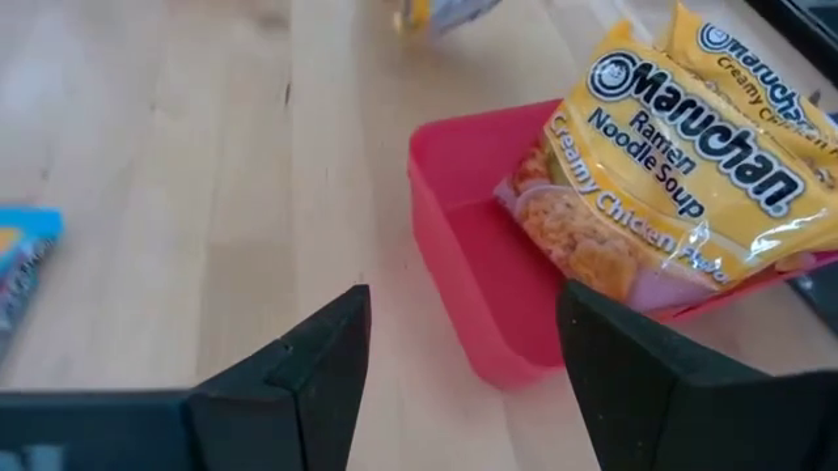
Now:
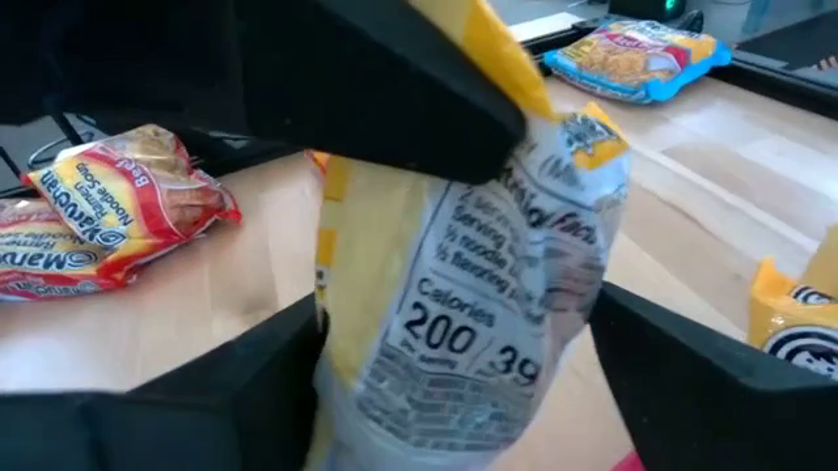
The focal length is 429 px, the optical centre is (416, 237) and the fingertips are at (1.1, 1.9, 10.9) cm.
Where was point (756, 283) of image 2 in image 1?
[611, 32]
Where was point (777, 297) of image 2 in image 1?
[617, 38]
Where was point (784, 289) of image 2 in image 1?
[623, 35]
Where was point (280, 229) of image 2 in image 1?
out of view
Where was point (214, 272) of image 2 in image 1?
out of view
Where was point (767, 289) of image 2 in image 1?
[615, 34]
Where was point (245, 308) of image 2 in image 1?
[260, 17]
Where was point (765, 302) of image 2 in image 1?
[609, 40]
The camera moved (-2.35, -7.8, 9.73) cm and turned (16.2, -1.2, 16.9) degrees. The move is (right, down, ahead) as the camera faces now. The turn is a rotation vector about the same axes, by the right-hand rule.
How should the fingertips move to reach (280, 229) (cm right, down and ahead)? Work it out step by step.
Match in image 1: out of view, so can't triangulate
Depth: about 34.4 cm
Right of the camera = (x - centre x) * depth / focal length = (280 - 416) * 34.4 / 429 = -10.9 cm
Down from the camera = (y - centre y) * depth / focal length = (229 - 237) * 34.4 / 429 = -0.6 cm
From the fingertips = (right, down, depth) - fingertips = (-10.9, -0.6, 34.4) - (1.1, 1.9, 10.9) = (-12.0, -2.5, 23.5) cm
Between the fingers? no
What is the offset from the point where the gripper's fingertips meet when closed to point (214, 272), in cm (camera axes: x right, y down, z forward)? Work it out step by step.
Match in image 1: out of view, so can't triangulate
Depth: about 31.7 cm
Right of the camera: about -15.1 cm
Down from the camera: about 2.7 cm
From the fingertips = (right, down, depth) - fingertips = (-15.1, 2.7, 31.7) - (1.1, 1.9, 10.9) = (-16.2, 0.8, 20.8) cm
Between the fingers? no
